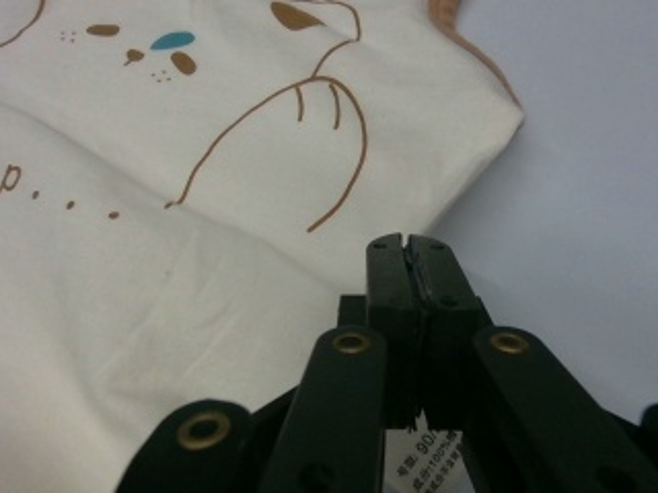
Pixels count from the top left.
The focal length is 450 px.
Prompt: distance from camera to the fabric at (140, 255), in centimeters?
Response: That's 13.2 centimeters.

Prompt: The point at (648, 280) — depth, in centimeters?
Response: Maybe 11.4 centimeters.

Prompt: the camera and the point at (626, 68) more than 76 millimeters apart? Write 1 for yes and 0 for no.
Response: 1

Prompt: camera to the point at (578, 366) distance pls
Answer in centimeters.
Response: I'd say 10.6 centimeters.

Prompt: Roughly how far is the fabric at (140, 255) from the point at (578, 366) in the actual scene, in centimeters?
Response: Looks like 12.1 centimeters.

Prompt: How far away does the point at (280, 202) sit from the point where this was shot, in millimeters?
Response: I'd estimate 131 millimeters.

